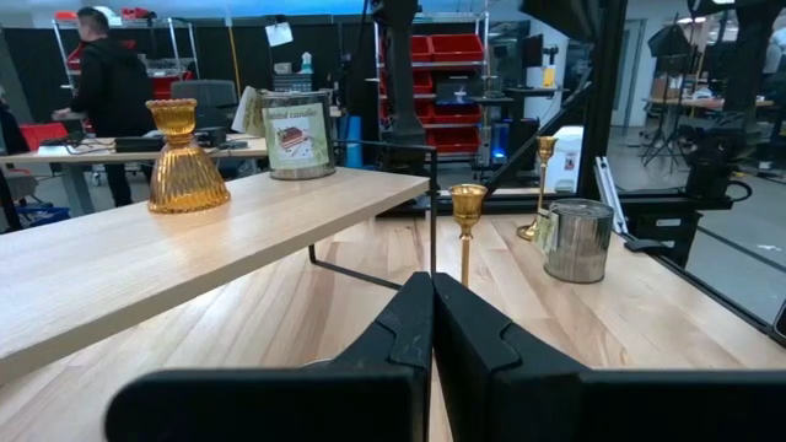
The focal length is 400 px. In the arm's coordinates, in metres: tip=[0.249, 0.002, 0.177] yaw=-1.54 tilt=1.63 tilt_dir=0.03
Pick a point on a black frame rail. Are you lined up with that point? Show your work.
Black frame rail: pixel (432, 208)
Where the gripper would land if lowered straight down: below the image
Gap right in the image ~ 0.029 m
Gap up in the image ~ 0.336 m
Image right, in the arm's axes = (cos(yaw), sin(yaw)) = (cos(-1.54), sin(-1.54)) = (0.031, -1.000)
Image up, in the arm's axes = (-sin(yaw), cos(yaw)) = (1.000, 0.031)
Move = gap right * image right + gap up * image up = 0.029 * (0.031, -1.000) + 0.336 * (1.000, 0.031) = (0.337, -0.019) m
Goal = tip + move = (0.249, 0.002) + (0.337, -0.019) = (0.586, -0.017) m
Length of the move = sqrt(0.337**2 + (-0.019)**2) = 0.338 m
Lined up (within 0.02 m)? 0.338 >= 0.02, so no
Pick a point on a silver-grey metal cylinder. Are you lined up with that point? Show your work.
Silver-grey metal cylinder: pixel (577, 255)
Where the gripper would land if lowered straight down: below the image
Gap right in the image ~ 0.214 m
Gap up in the image ~ 0.366 m
Image right, in the arm's axes = (cos(yaw), sin(yaw)) = (cos(-1.54), sin(-1.54)) = (0.031, -1.000)
Image up, in the arm's axes = (-sin(yaw), cos(yaw)) = (1.000, 0.031)
Move = gap right * image right + gap up * image up = 0.214 * (0.031, -1.000) + 0.366 * (1.000, 0.031) = (0.373, -0.203) m
Goal = tip + move = (0.249, 0.002) + (0.373, -0.203) = (0.622, -0.201) m
Length of the move = sqrt(0.373**2 + (-0.203)**2) = 0.425 m
Lined up (within 0.02 m)? 0.425 >= 0.02, so no
